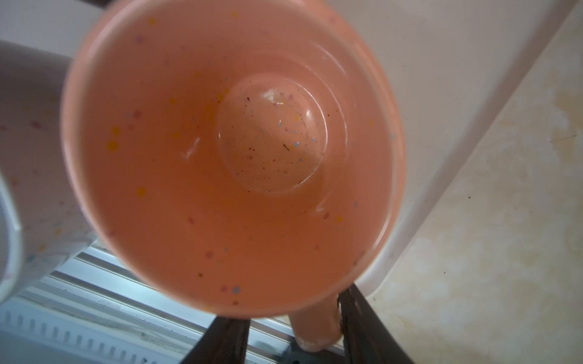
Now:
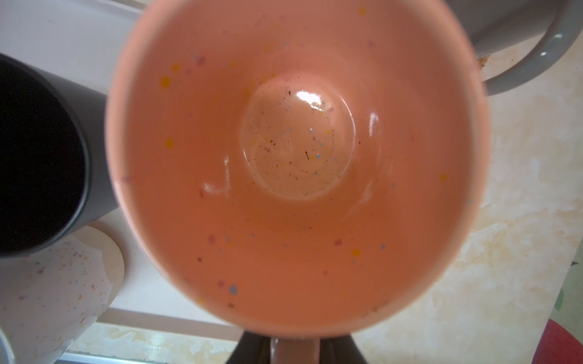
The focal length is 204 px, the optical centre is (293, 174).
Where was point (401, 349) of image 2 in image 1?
[473, 344]
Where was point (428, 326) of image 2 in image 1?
[518, 328]
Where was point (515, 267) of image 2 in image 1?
out of view
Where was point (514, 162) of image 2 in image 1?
out of view
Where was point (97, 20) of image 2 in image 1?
out of view
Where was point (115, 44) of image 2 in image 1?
out of view
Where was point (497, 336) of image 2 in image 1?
out of view
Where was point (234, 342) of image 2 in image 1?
hidden
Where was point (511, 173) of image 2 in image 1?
out of view
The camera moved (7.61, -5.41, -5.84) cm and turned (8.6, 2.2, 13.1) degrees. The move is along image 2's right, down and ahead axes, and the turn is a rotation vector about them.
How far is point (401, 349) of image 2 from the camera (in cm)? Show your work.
Same point in image 1: (473, 344)
Lens distortion: small, but non-square pixels can throw off triangulation
Depth ≈ 24.5 cm
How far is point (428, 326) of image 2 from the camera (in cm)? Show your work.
Same point in image 1: (518, 328)
Lens distortion: small, but non-square pixels can throw off triangulation
Depth ≈ 24.3 cm
